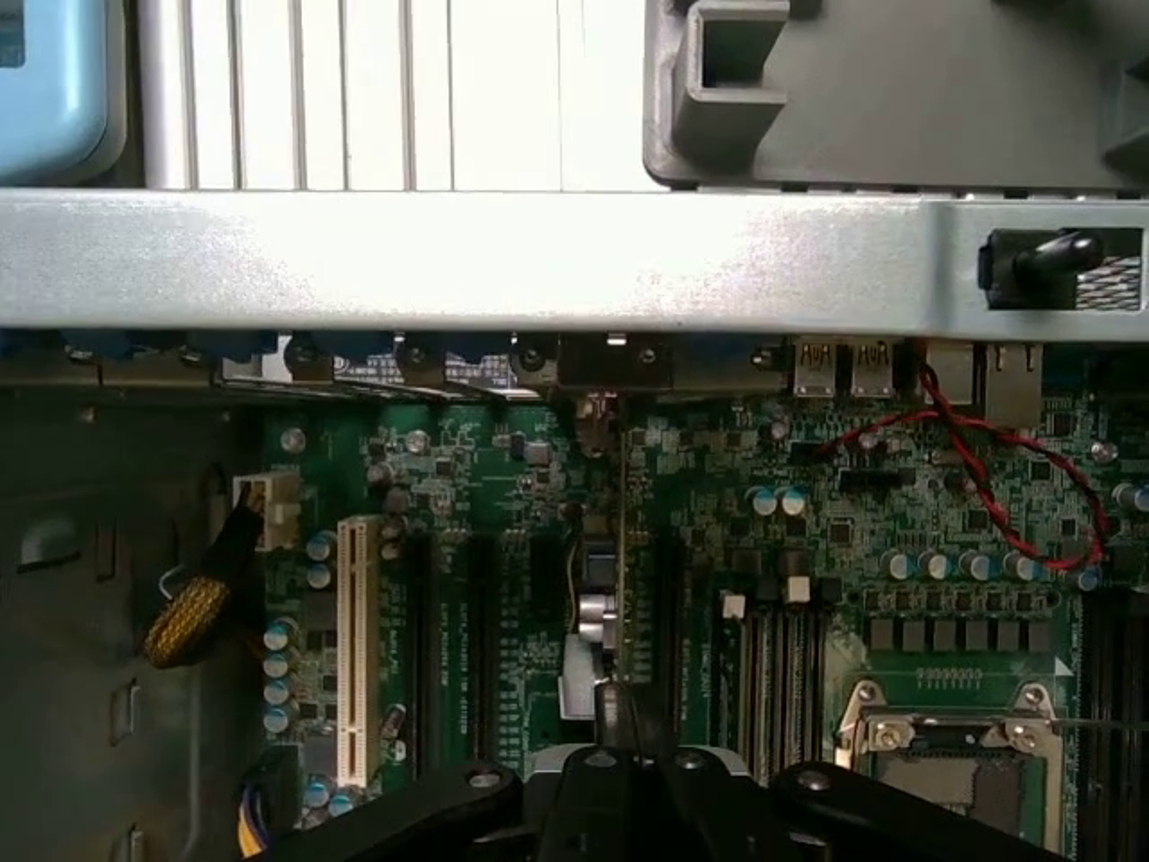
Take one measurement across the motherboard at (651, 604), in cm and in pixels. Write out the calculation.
Physical size ~ 27.6 cm
Edge pixels: (267, 596), (1084, 614)
Apparent size = sqrt((1084 - 267)**2 + (614 - 596)**2) = 817 px
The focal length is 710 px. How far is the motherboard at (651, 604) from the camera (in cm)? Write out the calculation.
Depth = focal length * physical size / apparent size = 710 * 27.6 / 817 = 24.0 cm
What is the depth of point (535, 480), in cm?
23.7
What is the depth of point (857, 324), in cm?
8.5
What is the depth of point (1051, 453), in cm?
23.3
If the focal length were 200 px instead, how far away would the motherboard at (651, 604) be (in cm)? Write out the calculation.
Depth = focal length * physical size / apparent size = 200 * 27.6 / 817 = 6.8 cm
